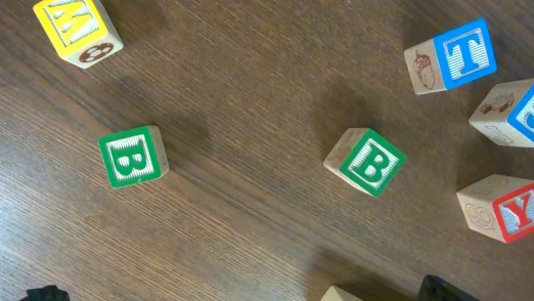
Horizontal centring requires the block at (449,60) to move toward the left.
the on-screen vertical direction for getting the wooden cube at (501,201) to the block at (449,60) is up
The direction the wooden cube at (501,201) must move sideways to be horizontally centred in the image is left.
